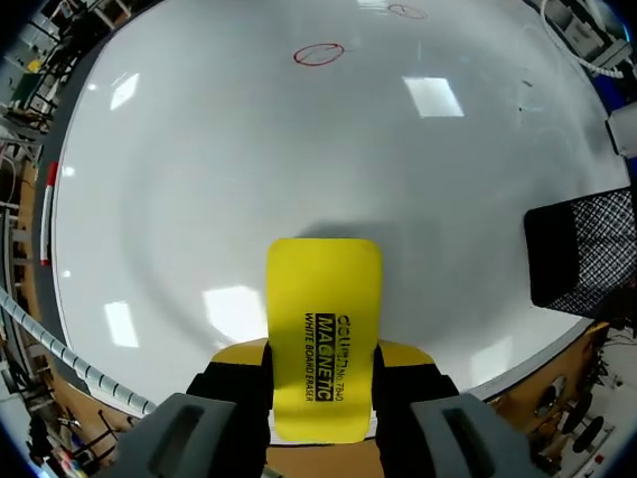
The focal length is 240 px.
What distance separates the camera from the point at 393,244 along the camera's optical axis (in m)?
0.124

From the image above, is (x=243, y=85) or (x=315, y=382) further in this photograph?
(x=243, y=85)

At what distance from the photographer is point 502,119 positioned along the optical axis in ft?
0.407

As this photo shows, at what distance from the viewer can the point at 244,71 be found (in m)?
0.138

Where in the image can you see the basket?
(592, 259)

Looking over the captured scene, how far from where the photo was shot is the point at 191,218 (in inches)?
5.21

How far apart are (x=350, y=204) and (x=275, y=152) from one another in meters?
0.054

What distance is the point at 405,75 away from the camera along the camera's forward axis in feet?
0.429

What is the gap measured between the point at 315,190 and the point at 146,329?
0.156 meters

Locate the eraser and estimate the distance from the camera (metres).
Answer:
[325,318], 0.091 metres

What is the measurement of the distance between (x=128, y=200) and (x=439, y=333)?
23.6 cm

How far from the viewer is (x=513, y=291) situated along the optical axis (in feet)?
0.383

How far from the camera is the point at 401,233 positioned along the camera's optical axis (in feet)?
0.408

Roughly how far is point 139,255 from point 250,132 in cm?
11.6

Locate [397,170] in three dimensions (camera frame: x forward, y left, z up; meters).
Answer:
(0.127, -0.046, 0.039)

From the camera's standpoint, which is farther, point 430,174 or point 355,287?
point 430,174

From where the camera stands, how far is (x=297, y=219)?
0.128 m

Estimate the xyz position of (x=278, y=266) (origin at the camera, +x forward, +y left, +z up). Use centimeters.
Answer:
(9.4, 1.6, -1.1)
